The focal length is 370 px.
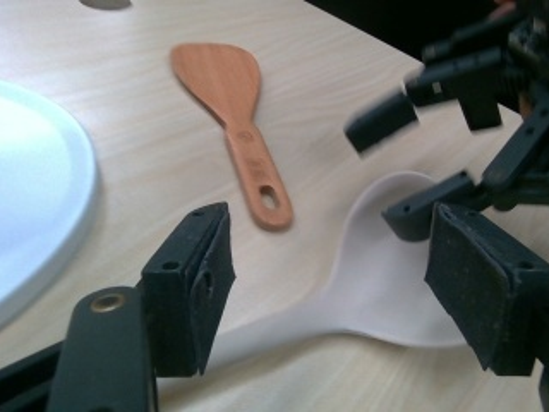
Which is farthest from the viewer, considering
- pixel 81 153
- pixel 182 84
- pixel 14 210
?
pixel 182 84

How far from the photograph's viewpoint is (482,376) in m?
0.17

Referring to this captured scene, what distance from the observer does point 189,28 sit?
0.38 m

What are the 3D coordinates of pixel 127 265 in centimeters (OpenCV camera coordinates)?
(-7.1, 2.9, 18.3)

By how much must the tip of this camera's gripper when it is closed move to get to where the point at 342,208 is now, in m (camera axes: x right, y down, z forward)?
(0.026, -0.005, 0.122)

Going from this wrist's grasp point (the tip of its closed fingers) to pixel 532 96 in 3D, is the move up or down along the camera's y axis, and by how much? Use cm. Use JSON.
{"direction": "up", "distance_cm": 5.6}

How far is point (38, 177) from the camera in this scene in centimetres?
19.9

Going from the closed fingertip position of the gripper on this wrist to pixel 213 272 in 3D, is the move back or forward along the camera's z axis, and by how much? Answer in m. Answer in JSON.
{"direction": "back", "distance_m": 0.027}

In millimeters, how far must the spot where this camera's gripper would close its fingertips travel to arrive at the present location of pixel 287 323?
80

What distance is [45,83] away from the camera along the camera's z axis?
27.4cm

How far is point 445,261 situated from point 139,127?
22.3 cm

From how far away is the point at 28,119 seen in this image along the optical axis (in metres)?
0.23

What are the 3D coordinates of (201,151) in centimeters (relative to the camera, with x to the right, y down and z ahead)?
(-4.8, -3.6, 24.9)

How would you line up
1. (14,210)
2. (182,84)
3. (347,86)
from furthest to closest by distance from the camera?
1. (347,86)
2. (182,84)
3. (14,210)

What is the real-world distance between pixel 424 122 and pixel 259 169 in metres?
0.18

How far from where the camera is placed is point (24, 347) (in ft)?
0.50

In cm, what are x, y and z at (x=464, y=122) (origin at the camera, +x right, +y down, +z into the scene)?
(18.1, -7.9, 34.3)

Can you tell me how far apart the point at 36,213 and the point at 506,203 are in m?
0.21

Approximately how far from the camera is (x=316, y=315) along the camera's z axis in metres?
0.18

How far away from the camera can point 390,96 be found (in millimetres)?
205

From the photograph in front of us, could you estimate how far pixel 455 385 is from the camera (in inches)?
6.52

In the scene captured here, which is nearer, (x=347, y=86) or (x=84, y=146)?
(x=84, y=146)

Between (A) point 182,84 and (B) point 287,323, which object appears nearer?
(B) point 287,323

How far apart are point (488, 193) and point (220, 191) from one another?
0.14 meters

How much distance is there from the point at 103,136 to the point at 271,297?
153 mm

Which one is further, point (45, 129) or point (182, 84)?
point (182, 84)

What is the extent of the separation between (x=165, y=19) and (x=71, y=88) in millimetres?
153
